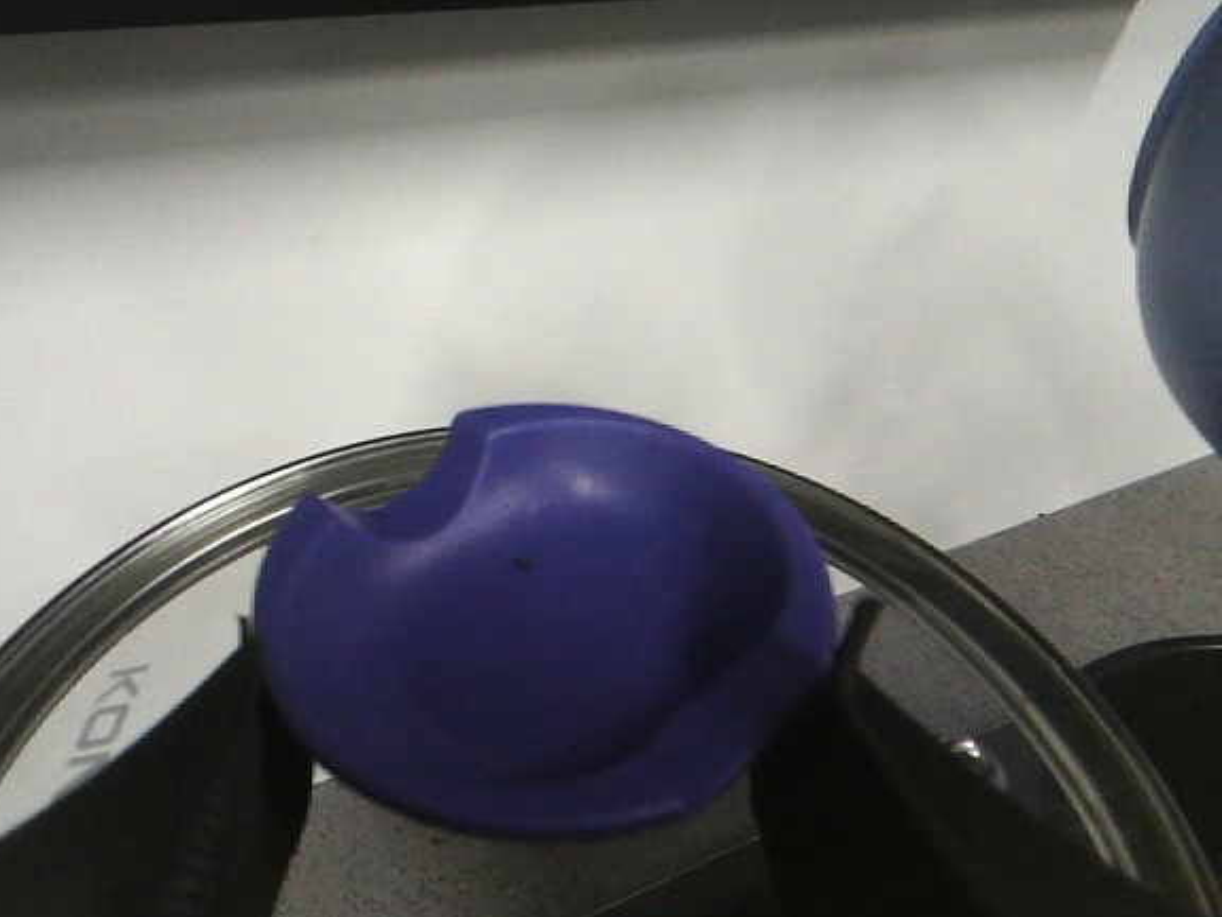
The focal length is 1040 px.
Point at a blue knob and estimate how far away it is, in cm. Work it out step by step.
Position in the image: (554, 642)
Endpoints: (255, 621), (832, 621)
Size in pixels = 832 - 255 = 577 px
Actual size ≈ 5.8 cm
Distance = focal length · actual size / size in pixels = 1040 · 5.8 / 577 = 10.5 cm
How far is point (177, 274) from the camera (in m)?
0.30
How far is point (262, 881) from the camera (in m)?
0.09
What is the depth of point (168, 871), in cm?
6.8
